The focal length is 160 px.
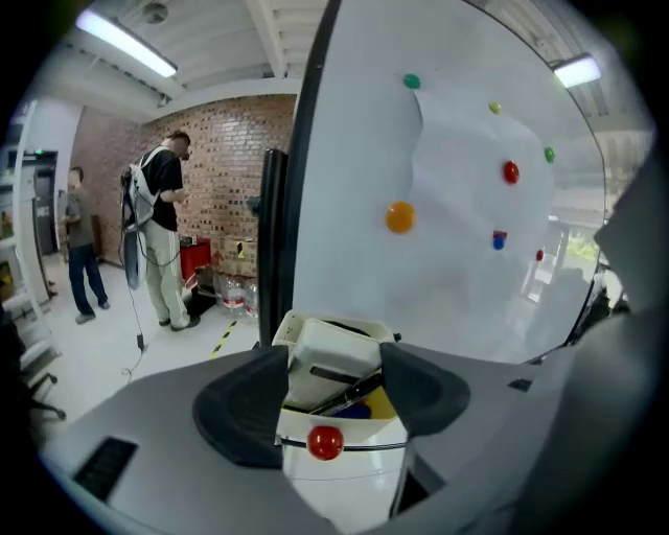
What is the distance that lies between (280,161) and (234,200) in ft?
6.684

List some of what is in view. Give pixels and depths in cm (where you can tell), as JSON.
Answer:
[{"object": "black marker", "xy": [350, 393], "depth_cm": 8.8}, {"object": "white eraser", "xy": [332, 355], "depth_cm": 8.1}, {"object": "red ball magnet", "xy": [324, 442]}]

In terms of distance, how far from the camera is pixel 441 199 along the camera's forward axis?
176mm

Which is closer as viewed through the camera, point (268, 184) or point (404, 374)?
point (404, 374)

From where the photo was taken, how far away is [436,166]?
0.541 feet

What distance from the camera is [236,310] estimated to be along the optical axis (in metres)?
1.579

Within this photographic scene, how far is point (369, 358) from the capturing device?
8.3 cm

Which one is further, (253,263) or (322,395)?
(253,263)

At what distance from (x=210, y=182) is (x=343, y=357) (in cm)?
245.8

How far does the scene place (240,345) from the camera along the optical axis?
127.4cm

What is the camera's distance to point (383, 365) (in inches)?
3.24

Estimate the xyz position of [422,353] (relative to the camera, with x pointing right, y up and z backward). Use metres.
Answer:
(0.042, -0.042, -0.065)

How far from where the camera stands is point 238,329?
1436 millimetres

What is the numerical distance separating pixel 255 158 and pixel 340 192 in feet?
6.706

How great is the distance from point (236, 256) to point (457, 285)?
5.731 feet

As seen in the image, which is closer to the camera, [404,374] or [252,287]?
[404,374]

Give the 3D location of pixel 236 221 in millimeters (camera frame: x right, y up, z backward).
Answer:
(-1207, 558, -1724)

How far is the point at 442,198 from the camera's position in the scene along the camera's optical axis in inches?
6.90
